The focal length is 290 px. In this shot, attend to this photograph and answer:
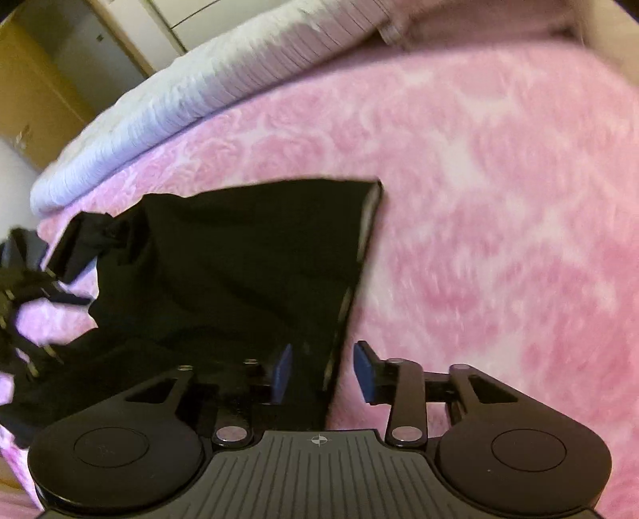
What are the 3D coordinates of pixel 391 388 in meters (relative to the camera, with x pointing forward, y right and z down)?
(0.092, 0.026, 0.037)

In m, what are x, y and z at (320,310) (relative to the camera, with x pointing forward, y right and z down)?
(0.234, 0.005, 0.027)

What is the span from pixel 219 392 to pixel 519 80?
18.44 inches

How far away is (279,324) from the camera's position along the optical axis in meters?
0.25

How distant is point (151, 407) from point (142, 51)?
2406 mm

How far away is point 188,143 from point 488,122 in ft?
1.73

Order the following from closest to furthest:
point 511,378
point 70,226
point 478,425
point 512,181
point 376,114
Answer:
point 478,425 < point 511,378 < point 512,181 < point 376,114 < point 70,226

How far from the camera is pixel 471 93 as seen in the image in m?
0.29

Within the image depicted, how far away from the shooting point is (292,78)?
0.47 meters

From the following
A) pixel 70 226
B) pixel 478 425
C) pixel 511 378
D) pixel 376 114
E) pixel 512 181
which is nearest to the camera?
pixel 478 425

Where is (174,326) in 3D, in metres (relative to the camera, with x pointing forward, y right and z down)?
(0.279, -0.142, 0.052)

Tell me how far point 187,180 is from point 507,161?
466 millimetres

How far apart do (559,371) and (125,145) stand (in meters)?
0.89

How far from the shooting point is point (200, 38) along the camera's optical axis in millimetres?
1424

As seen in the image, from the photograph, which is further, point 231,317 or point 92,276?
point 92,276

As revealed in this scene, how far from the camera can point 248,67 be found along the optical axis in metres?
0.45

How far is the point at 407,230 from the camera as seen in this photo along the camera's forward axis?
0.24 metres

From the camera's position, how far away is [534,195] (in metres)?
0.21

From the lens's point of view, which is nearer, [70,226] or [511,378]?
[511,378]

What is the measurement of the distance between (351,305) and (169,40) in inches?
88.06

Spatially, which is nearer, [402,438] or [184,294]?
[402,438]

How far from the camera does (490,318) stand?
18.5cm

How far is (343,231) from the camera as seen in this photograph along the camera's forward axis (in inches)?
10.18
